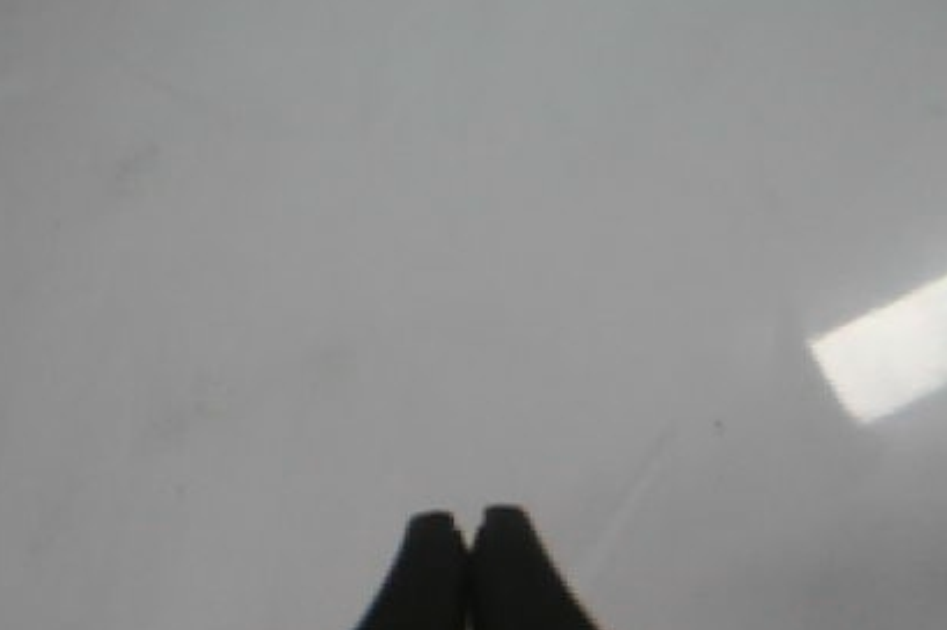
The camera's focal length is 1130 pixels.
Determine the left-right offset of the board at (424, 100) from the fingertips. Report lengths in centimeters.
Left: 1.4 cm
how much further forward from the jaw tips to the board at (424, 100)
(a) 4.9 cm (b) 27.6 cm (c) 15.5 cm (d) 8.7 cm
(b)
